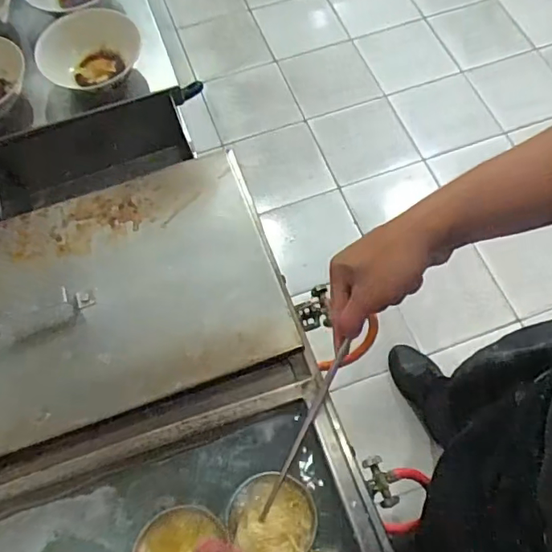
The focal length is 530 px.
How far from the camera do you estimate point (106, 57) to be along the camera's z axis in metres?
0.808

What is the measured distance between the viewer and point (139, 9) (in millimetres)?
899

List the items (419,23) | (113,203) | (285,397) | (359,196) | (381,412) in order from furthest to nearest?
(419,23) > (359,196) > (381,412) > (113,203) > (285,397)

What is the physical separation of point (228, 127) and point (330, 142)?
15.59 inches

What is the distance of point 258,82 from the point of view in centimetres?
192.0

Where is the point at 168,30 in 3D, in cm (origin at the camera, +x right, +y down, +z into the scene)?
(-41.1, -93.6, 202.9)

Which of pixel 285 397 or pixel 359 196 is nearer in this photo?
pixel 285 397

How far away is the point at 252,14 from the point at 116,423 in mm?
1906

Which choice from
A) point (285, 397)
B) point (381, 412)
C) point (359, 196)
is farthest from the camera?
point (359, 196)

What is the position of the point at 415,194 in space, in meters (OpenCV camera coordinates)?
(0.449, -0.260, 1.699)

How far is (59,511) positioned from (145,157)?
54.6cm

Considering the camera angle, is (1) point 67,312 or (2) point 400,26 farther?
(2) point 400,26

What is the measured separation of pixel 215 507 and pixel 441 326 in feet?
3.405

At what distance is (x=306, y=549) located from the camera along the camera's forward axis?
1.888 ft

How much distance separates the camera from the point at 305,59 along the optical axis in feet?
6.229

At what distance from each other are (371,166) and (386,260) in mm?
1404

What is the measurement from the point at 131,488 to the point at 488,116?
1745 mm

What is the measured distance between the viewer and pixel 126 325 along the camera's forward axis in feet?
2.085

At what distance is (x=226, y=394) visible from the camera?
2.003 feet

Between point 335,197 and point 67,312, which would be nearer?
point 67,312

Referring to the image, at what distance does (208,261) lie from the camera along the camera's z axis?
0.669m

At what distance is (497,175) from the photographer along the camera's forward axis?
426mm

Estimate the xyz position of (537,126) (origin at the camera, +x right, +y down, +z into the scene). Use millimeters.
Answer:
(887, -507, 1797)
